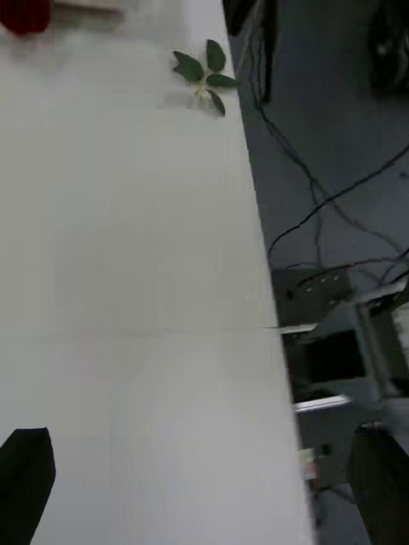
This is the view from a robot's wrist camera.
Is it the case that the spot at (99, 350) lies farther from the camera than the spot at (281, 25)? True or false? False.
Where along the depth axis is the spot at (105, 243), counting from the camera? Roughly 37 cm.
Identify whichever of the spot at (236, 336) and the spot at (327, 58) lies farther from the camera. The spot at (327, 58).
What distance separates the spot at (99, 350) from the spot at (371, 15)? Roughly 269 cm.
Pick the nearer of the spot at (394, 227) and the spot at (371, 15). The spot at (394, 227).
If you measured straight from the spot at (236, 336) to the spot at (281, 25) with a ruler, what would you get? Roughly 214 cm.
